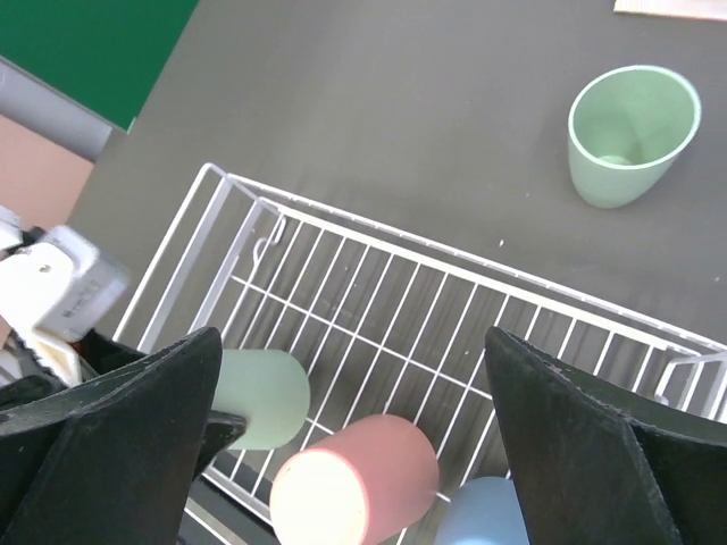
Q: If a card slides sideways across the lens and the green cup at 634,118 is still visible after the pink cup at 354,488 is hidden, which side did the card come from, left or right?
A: Left
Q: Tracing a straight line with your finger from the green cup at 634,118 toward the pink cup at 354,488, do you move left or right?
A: Left
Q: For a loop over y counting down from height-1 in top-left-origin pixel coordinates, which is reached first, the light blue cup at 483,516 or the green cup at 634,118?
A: The light blue cup
